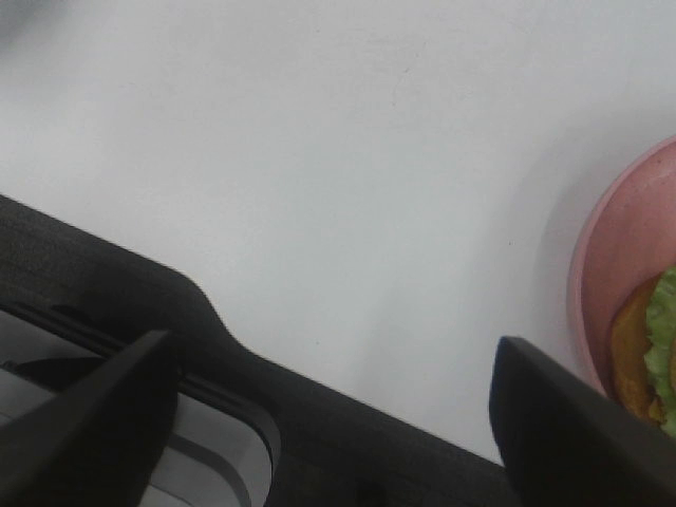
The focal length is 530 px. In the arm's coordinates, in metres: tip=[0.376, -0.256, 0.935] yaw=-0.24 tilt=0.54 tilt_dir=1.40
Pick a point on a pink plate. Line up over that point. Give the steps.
Pink plate: pixel (611, 255)
Going straight down, the gripper lands at: (353, 359)
Gap right in the image ≈ 0.139 m
Gap up in the image ≈ 0.057 m
Image right, in the arm's axes = (cos(yaw), sin(yaw)) = (cos(-0.24), sin(-0.24)) = (0.971, -0.238)
Image up, in the arm's axes = (-sin(yaw), cos(yaw)) = (0.238, 0.971)
Move = gap right × image right + gap up × image up = 0.139 × (0.971, -0.238) + 0.057 × (0.238, 0.971) = (0.149, 0.022) m
New position = tip + move = (0.376, -0.256) + (0.149, 0.022) = (0.525, -0.234) m
Distance to move = √(0.149² + 0.022²) = 0.151 m
Lined up before moving (within 0.02 m)? 0.151 ≥ 0.02, so no
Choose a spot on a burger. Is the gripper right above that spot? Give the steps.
Burger: pixel (648, 354)
Going straight down, the gripper lands at: (353, 359)
Gap right in the image ≈ 0.153 m
Gap up in the image ≈ 0.005 m
Image right, in the arm's axes = (cos(yaw), sin(yaw)) = (cos(-0.24), sin(-0.24)) = (0.971, -0.238)
Image up, in the arm's axes = (-sin(yaw), cos(yaw)) = (0.238, 0.971)
Move = gap right × image right + gap up × image up = 0.153 × (0.971, -0.238) + 0.005 × (0.238, 0.971) = (0.150, -0.032) m
New position = tip + move = (0.376, -0.256) + (0.150, -0.032) = (0.526, -0.288) m
Distance to move = √(0.150² + (-0.032)²) = 0.153 m
Lined up (within 0.02 m)? 0.153 ≥ 0.02, so no
